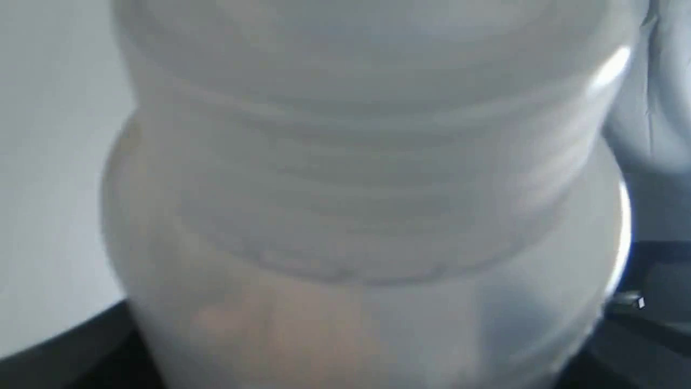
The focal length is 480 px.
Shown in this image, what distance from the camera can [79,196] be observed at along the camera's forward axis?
9.96 inches

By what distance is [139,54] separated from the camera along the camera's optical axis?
28.1 cm

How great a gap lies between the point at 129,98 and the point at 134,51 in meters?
0.03

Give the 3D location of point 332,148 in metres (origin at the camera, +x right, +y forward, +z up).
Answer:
(-0.007, 0.273, 0.019)

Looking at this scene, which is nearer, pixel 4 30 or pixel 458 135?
pixel 4 30

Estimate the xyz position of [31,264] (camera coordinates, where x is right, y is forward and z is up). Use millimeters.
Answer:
(-148, 229, -38)

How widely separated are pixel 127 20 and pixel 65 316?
0.545 ft

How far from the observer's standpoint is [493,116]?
298mm

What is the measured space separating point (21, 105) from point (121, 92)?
5.8 cm

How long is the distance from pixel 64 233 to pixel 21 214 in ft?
0.08

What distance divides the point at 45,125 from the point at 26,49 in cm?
3.6

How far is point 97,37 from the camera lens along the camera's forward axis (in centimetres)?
26.8

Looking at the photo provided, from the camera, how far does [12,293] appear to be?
221mm

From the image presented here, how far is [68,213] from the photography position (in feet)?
0.81

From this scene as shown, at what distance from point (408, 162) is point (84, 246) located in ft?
0.59

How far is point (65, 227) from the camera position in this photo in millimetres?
245

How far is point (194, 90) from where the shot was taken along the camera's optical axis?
0.907 feet

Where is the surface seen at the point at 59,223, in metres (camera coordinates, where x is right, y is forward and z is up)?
(-0.143, 0.243, -0.020)

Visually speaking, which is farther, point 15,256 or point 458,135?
point 458,135

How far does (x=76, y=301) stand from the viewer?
249 millimetres
